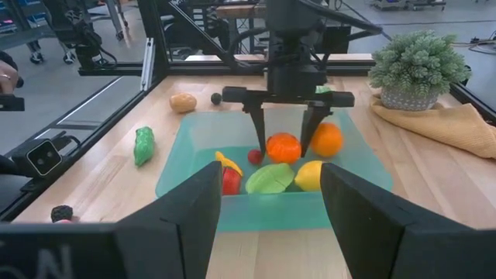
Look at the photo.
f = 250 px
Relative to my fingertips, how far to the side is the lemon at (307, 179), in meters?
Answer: right: 0.065 m
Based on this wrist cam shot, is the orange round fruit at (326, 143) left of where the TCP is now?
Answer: no
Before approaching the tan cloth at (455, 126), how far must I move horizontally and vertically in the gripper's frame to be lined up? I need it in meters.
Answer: right: 0.328 m, then down: 0.070 m
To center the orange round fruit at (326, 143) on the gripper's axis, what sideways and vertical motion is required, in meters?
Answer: right: 0.106 m, then down: 0.082 m
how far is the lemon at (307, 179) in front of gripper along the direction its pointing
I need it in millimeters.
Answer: 183 mm
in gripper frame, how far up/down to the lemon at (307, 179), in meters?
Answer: down: 0.106 m
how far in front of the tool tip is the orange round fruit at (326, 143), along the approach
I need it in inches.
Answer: 9.7 in
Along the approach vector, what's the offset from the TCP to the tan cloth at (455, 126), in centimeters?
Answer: 28.9 cm
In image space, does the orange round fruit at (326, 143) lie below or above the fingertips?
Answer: above
